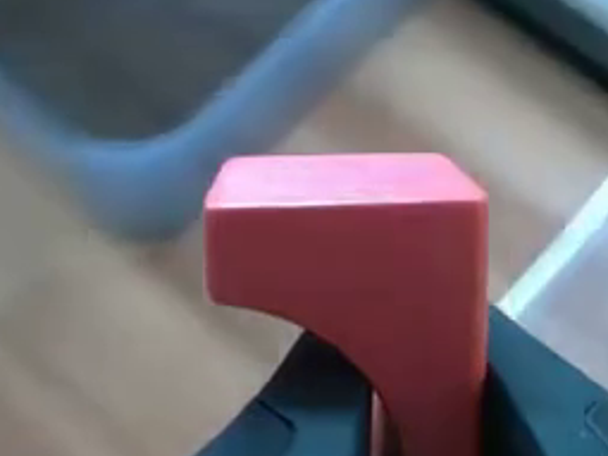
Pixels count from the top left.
[request] From this vantage point, how far off is the point at <556, 10>?
[reply] About 325 millimetres.
[request] I'd like the distance from the camera to the point at <67, 68>.
[reply] It's roughly 299 millimetres from the lens.
[request] Give me the depth of the point at <585, 438>.
[reply] Close to 67 millimetres.
[request] From where the camera stands, is the red block at <354, 287> or the point at <32, 256> closer?
[reply] The red block at <354, 287>, I think.
[request] Where along the depth axis is the point at <70, 335>, counting from the camera?
[reply] Roughly 257 millimetres.
[request] How far back from the lens is the point at <156, 275>?
[reply] 269 millimetres from the camera.
[request] Estimate depth: the point at <41, 20>.
[reply] It's about 306 millimetres away.
[request] How far from the red block at <354, 287> is the point at <156, 275>?
[reply] Around 197 millimetres, point to point.
